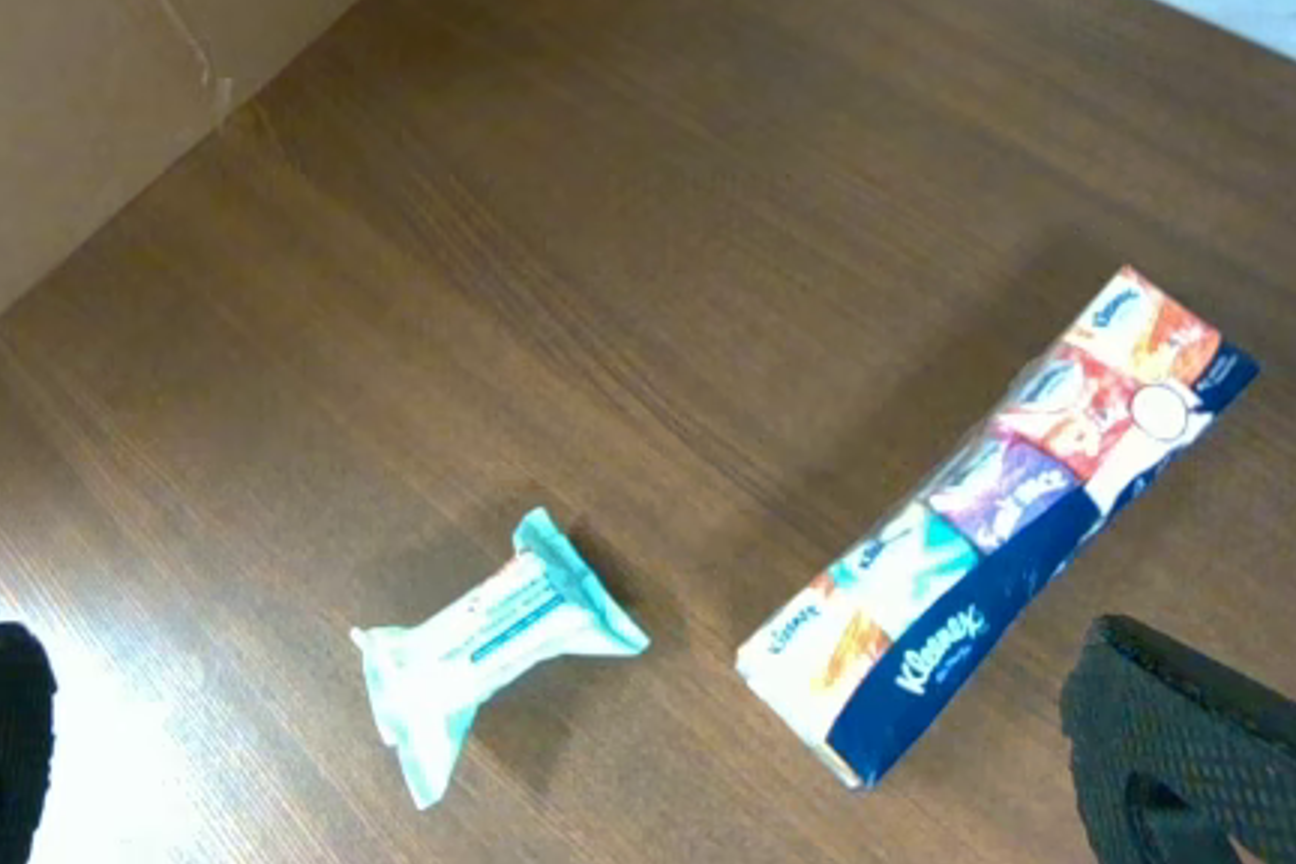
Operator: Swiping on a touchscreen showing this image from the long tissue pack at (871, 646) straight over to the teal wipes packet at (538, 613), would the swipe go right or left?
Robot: Left.
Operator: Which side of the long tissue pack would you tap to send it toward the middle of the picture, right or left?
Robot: Right.
